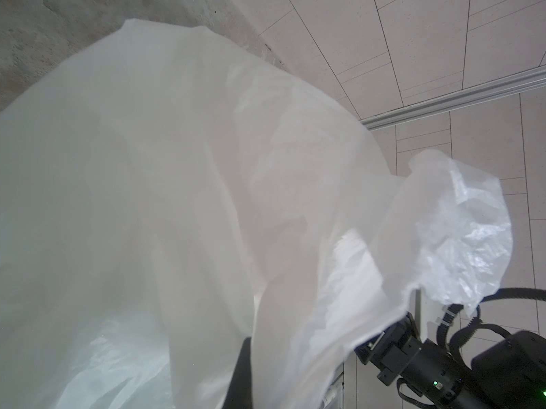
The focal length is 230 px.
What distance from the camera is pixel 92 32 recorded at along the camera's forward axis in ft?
0.754

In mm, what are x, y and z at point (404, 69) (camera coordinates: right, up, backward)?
(326, 314, -616)

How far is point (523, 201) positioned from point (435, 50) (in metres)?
0.420

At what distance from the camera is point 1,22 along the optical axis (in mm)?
178

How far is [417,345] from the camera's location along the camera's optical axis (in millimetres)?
268

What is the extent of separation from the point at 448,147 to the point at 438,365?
64.5 cm

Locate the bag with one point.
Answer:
(148, 212)

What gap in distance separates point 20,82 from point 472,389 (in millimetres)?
523

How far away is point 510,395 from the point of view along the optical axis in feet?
0.776

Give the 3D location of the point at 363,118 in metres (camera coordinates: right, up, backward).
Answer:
(0.301, 0.270, -0.814)

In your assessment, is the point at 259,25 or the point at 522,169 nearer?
the point at 259,25

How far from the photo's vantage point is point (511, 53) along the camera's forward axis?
0.576 m

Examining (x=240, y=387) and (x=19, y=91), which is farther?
(x=19, y=91)

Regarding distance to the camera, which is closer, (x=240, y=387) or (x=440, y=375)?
(x=240, y=387)

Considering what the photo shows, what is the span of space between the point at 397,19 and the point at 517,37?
26.6 cm

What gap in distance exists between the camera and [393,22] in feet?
1.635

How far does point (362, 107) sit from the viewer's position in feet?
2.501

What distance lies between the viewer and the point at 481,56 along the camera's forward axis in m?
0.580
